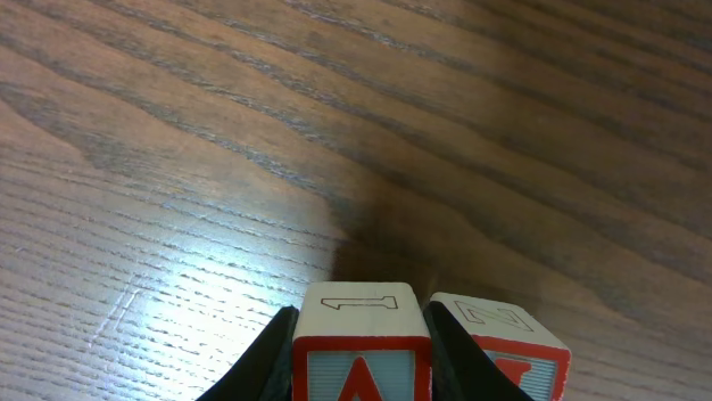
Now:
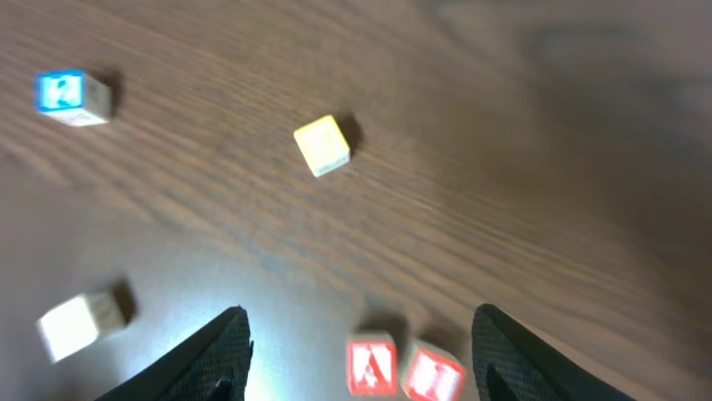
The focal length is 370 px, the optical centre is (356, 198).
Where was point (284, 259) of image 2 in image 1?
[139, 141]
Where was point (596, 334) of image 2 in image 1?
out of view
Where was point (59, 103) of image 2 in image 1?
out of view
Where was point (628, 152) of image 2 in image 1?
out of view
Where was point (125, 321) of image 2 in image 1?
out of view
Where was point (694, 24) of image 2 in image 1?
out of view
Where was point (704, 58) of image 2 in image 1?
out of view
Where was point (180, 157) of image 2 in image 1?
out of view
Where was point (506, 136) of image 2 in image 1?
out of view
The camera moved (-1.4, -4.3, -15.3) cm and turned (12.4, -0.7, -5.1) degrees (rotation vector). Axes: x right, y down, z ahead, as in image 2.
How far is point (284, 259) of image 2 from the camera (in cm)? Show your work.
In image 1: (139, 141)
Lens distortion: small
Without the rotation = (139, 141) rotated by (-12.4, 0.7, 5.1) degrees = (150, 203)
Disparity in x = 150 - 284 = -134 px
Pixels from centre = 150 - 356 = -206 px
Depth = (focal length * move right - pixels from centre * move ahead) / disparity = (370 * (-1.4) - (-206) * (-15.3)) / (-134) = (-518 - 3151.8) / (-134) = -3669.8 / (-134) = 27.4 cm
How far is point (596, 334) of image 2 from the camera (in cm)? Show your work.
In image 1: out of view, so can't triangulate
Depth by eye ≈ 26.4 cm
